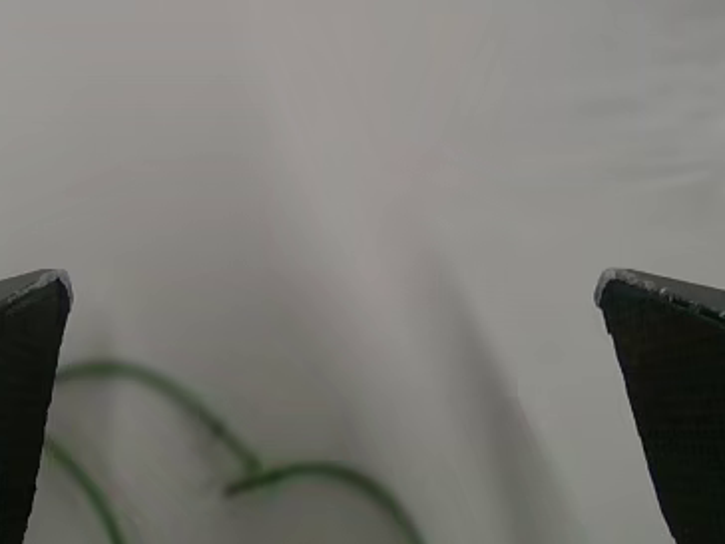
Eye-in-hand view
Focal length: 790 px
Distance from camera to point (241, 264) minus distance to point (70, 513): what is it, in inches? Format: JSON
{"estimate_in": 1.3}
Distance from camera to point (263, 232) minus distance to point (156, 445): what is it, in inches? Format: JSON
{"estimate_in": 1.1}
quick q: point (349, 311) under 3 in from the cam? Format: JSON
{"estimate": false}
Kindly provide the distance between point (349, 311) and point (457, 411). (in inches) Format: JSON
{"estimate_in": 1.1}
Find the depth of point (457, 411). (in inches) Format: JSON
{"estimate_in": 5.9}
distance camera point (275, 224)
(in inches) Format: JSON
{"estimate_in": 6.1}
